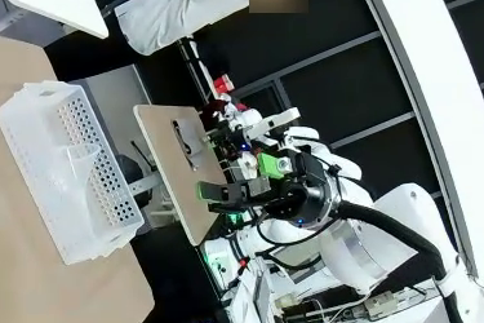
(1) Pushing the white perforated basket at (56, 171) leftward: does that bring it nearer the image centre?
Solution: no
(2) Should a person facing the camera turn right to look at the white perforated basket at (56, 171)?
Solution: yes
